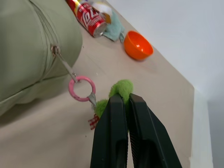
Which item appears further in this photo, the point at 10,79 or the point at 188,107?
the point at 188,107

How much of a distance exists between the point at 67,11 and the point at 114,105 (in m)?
0.13

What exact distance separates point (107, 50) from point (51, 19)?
283 millimetres

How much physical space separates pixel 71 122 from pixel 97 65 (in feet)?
0.55

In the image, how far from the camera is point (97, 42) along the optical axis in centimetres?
41.0

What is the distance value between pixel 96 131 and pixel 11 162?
15.8 centimetres

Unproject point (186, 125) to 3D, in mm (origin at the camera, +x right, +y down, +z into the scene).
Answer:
(226, 124, 409)

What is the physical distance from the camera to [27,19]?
12.2 centimetres

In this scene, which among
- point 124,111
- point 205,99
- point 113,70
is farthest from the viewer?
point 205,99

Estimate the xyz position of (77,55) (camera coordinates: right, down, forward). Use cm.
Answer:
(-4.4, -3.8, 18.1)

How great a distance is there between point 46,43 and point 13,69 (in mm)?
37

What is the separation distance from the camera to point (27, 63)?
0.12 metres

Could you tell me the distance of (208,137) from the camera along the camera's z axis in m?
0.44

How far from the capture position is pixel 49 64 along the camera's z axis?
14.2 cm

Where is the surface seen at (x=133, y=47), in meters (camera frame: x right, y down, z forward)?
(0.069, -0.112, 0.421)

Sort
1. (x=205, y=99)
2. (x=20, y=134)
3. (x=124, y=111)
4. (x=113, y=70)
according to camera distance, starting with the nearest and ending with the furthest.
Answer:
(x=124, y=111)
(x=20, y=134)
(x=113, y=70)
(x=205, y=99)

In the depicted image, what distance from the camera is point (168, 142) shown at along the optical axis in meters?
0.06

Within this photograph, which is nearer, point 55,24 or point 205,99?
point 55,24

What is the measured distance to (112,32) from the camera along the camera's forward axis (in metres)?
0.46

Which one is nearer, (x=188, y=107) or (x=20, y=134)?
(x=20, y=134)

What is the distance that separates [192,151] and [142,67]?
279mm

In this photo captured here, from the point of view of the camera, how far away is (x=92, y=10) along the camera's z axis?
0.39 metres

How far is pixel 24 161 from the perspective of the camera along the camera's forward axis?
164mm
